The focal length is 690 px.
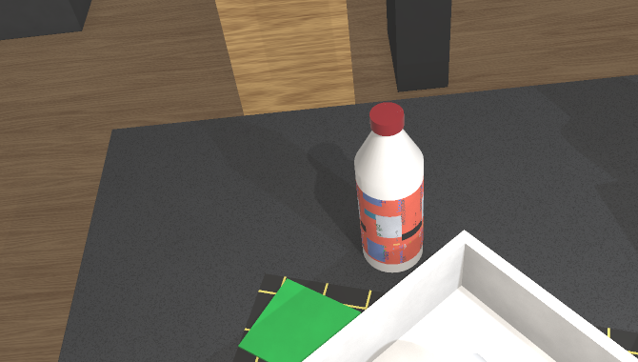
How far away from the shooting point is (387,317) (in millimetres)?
628

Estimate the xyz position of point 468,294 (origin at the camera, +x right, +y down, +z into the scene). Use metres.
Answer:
(0.151, 0.115, 0.698)

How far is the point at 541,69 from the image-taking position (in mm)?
2336

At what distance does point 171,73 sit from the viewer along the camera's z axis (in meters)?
2.53

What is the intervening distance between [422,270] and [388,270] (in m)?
0.09

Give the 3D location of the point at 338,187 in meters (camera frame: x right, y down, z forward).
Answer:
(0.023, 0.007, 0.819)

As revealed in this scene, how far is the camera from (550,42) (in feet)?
7.95

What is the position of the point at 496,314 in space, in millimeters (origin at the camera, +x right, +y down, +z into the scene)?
(175, 132, 680)

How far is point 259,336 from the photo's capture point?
2.270 feet

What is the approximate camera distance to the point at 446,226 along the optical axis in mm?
763

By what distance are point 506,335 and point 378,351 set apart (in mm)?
124

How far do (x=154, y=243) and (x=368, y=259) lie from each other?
0.25m

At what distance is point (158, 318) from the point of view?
723mm

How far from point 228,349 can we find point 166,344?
0.07 metres

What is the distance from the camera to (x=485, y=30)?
2506 mm

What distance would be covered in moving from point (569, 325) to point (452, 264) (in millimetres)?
121

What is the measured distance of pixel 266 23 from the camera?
2.04 m
